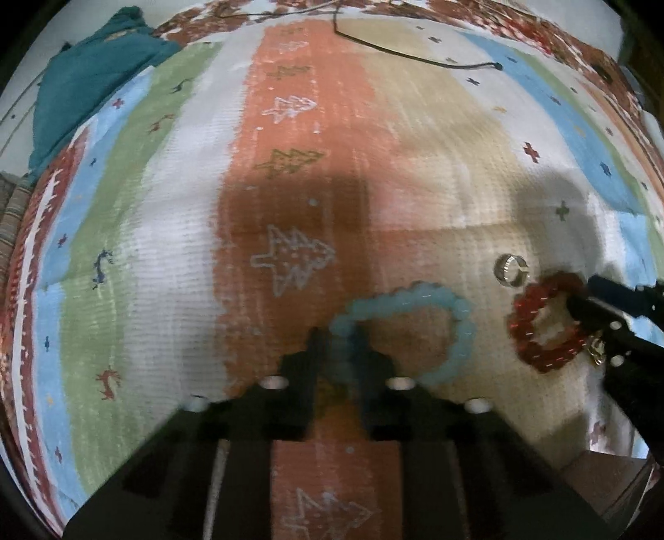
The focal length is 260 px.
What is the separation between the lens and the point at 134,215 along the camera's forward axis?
0.440 ft

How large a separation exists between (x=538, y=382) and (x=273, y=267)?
0.16m

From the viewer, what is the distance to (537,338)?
0.353 feet

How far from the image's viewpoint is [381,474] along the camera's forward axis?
3.47 inches

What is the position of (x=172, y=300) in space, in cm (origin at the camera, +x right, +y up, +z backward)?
(-8.9, -1.5, -11.7)

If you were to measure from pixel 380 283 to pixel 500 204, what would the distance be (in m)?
0.09

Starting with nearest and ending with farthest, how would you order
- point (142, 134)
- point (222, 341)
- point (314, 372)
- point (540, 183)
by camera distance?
1. point (314, 372)
2. point (222, 341)
3. point (540, 183)
4. point (142, 134)

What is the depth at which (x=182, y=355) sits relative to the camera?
108 mm

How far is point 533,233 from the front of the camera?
125mm

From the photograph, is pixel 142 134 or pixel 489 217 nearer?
pixel 489 217

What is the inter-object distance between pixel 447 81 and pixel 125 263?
31.0 cm

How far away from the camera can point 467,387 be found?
0.10m

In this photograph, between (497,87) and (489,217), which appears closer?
(489,217)

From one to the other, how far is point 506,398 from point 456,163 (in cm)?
14.3

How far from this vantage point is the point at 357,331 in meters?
0.11

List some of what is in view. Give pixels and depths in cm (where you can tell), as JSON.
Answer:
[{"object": "red bracelet", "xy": [544, 328]}, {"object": "pale blue bead bracelet", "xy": [457, 314]}, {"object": "striped blanket", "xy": [166, 249], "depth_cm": 12.6}, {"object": "bunched teal cloth", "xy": [96, 92]}]

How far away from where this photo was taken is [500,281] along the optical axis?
0.12 m

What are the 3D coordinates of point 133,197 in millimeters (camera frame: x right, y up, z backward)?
(-155, 58, -142)
